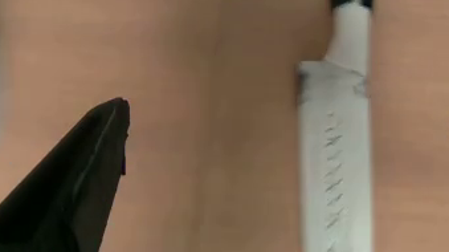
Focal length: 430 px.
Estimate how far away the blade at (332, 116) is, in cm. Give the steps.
Actual span ≈ 4.6 cm
Edges: (299, 116), (368, 117)
Span in pixels = √((368 - 299)² + (117 - 116)²) = 69 px
Depth = focal length · actual span / span in pixels = 430 · 4.6 / 69 = 28.7 cm
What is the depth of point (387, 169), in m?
0.280
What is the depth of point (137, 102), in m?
0.289
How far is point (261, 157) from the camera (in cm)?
28.1
